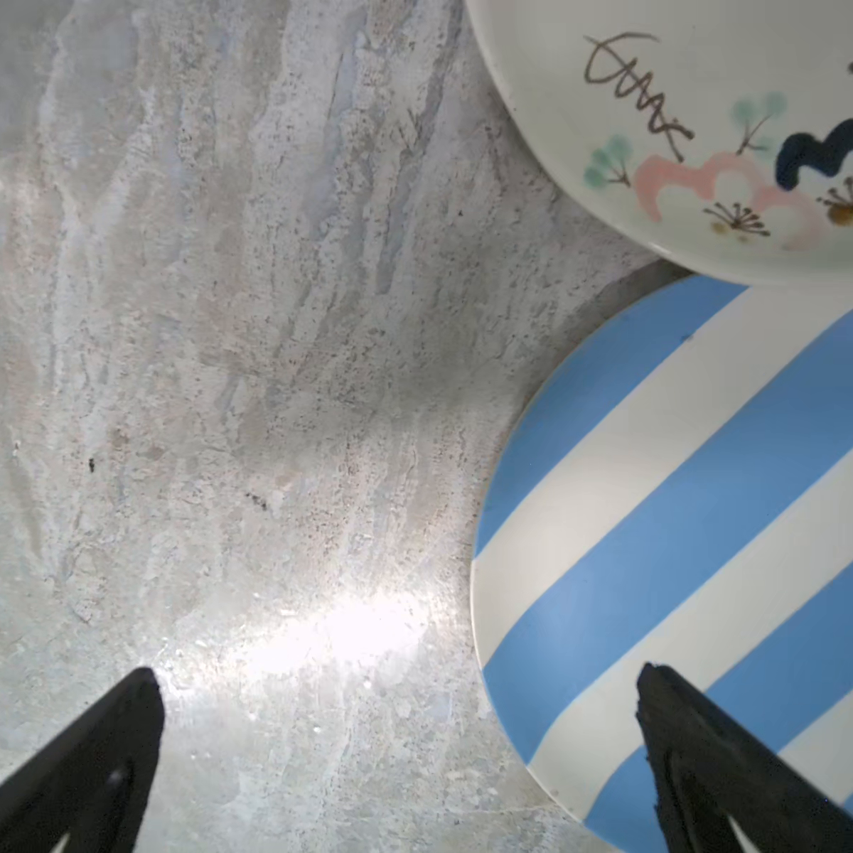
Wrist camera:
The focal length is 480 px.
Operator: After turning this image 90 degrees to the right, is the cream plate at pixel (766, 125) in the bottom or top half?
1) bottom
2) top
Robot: 1
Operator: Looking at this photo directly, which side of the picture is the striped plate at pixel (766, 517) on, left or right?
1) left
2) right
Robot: 2
